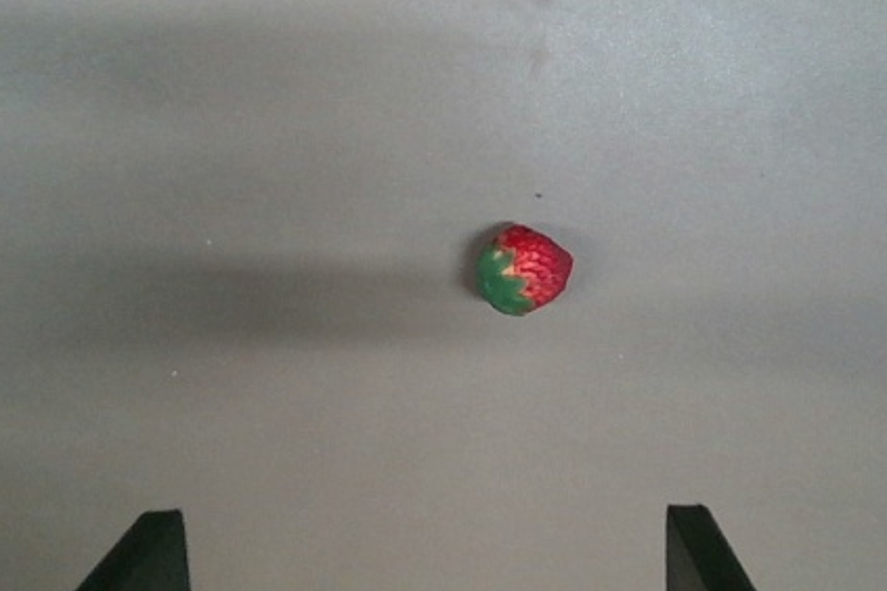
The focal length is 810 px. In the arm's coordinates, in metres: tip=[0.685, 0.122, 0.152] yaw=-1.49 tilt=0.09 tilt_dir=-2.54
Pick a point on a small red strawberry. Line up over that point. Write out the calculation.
Small red strawberry: pixel (525, 267)
Where the gripper would land: (430, 299)
Gap right in the picture: about 0.035 m
Gap up in the picture: about 0.018 m
Picture right, in the arm's axes = (cos(yaw), sin(yaw)) = (cos(-1.49), sin(-1.49)) = (0.081, -0.997)
Picture up, in the arm's axes = (-sin(yaw), cos(yaw)) = (0.997, 0.081)
Move = gap right * picture right + gap up * picture up = 0.035 * (0.081, -0.997) + 0.018 * (0.997, 0.081) = (0.021, -0.033) m
Target = tip + move = (0.685, 0.122) + (0.021, -0.033) = (0.706, 0.089) m
Length of the move = sqrt(0.021^2 + (-0.033)^2) = 0.039 m
Lined up to begin with (within 0.02 m)? 0.039 >= 0.02, so no
